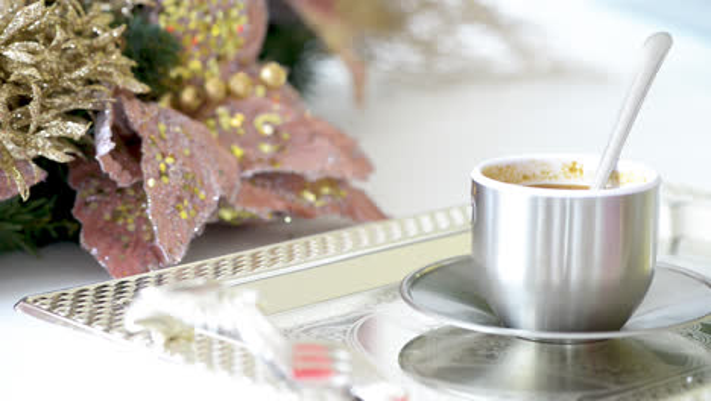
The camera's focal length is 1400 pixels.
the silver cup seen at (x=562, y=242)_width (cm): 7
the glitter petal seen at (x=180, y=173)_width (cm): 4
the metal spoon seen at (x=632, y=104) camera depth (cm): 53
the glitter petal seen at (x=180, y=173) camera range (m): 0.62
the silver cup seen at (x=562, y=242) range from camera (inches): 20
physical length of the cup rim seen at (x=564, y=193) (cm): 7
